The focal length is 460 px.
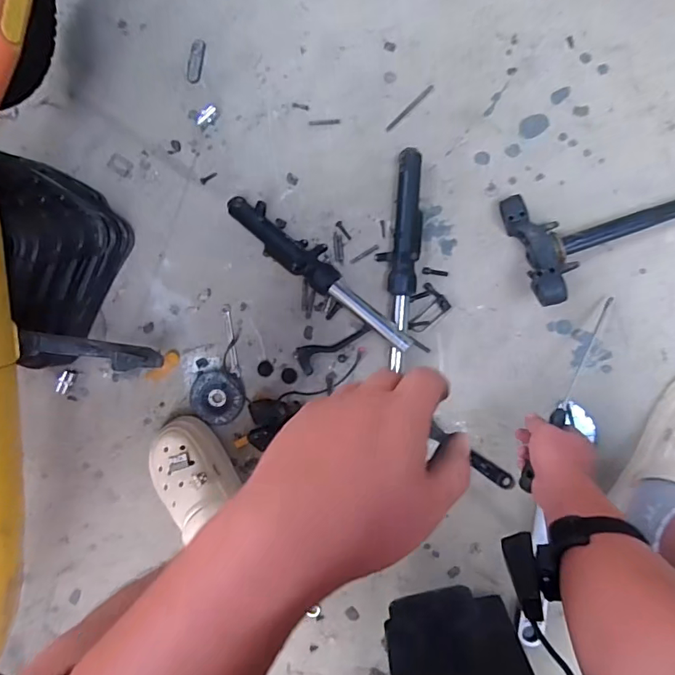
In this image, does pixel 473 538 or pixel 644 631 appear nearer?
pixel 644 631

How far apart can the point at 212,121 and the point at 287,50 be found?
6.62 inches

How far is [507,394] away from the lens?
69.3 centimetres

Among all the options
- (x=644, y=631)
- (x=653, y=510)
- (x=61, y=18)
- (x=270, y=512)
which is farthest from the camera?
(x=61, y=18)

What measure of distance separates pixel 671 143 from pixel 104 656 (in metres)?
0.854

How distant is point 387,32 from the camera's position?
0.729 meters

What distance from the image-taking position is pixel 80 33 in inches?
31.00

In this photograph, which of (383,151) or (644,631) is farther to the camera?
(383,151)

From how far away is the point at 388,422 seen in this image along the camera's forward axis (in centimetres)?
22.8

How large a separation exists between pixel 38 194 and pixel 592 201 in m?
0.802

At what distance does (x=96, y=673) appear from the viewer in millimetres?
181

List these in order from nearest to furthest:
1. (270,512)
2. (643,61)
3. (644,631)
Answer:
(270,512)
(644,631)
(643,61)

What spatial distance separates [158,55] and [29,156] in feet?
0.938

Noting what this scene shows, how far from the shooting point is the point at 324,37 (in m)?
0.751

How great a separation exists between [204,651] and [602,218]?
2.394 feet

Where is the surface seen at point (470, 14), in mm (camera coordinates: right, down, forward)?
(204, -494, 707)

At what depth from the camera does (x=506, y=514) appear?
682mm

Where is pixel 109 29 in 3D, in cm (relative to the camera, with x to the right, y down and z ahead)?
(-39.0, -52.5, 78.9)

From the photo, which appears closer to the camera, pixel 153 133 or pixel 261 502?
pixel 261 502

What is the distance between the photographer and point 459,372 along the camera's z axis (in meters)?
0.704

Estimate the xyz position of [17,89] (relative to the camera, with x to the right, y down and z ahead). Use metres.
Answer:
(-0.510, -0.395, 0.737)

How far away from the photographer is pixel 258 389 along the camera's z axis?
74.0cm

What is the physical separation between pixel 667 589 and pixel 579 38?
0.734 meters
